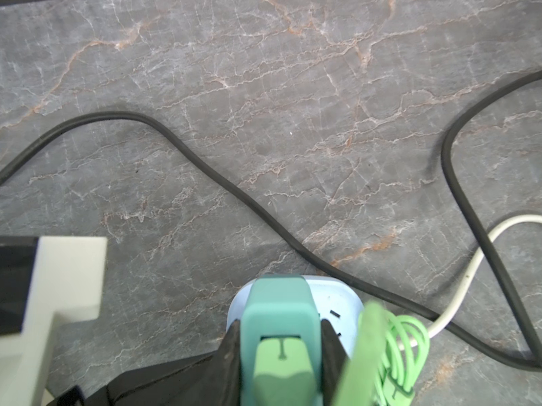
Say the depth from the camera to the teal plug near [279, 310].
3.0 inches

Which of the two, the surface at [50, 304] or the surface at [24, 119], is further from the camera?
the surface at [24, 119]

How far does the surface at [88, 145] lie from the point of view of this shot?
8.6 inches

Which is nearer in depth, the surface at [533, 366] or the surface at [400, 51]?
the surface at [533, 366]

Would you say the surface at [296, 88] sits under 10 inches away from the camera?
yes

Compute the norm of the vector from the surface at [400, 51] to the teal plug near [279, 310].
9.9 inches

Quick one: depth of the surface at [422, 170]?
7.7 inches

